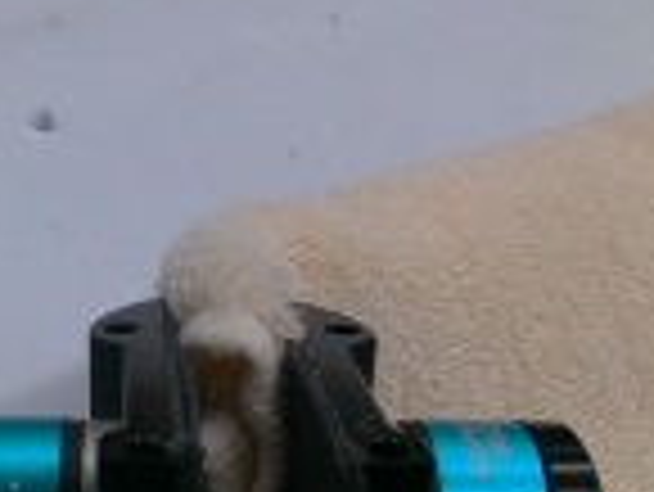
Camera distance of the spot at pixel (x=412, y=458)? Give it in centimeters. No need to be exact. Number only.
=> 8
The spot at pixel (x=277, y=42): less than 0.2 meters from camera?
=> No.
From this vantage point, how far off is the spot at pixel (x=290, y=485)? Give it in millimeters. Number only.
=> 94
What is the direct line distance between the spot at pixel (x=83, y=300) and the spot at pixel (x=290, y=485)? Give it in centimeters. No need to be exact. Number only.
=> 9
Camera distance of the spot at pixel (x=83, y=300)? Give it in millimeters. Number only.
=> 178
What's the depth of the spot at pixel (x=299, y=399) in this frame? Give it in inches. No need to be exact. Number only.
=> 4
